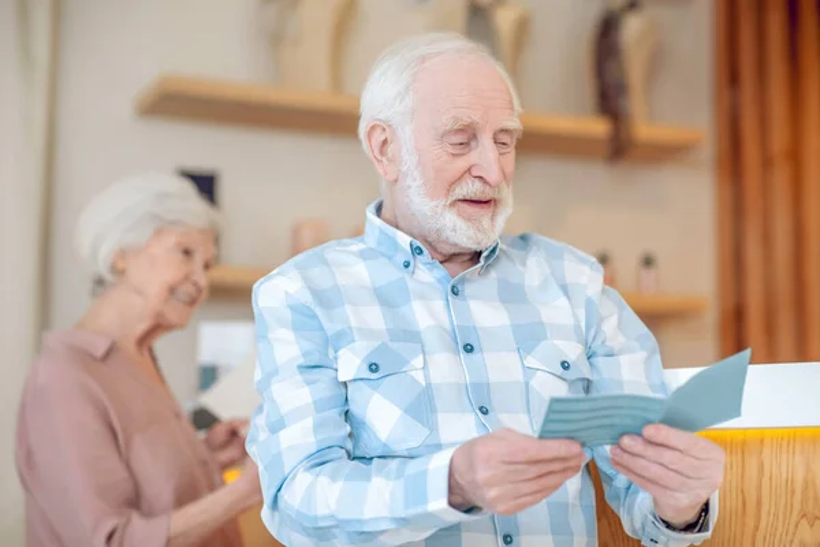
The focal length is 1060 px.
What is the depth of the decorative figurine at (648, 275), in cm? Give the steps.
Endpoints: (647, 251), (648, 293)
True span ≈ 13.9 cm
Span in the image = sqrt((648 - 647)^2 + (293 - 251)^2) = 42 px
Depth = focal length * true span / span in the image = 1060 * 13.9 / 42 = 350.8 cm
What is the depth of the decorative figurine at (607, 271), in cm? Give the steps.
Endpoints: (601, 250), (613, 287)
True span ≈ 13.0 cm
Span in the image = sqrt((613 - 601)^2 + (287 - 250)^2) = 39 px
Depth = focal length * true span / span in the image = 1060 * 13.0 / 39 = 353.3 cm
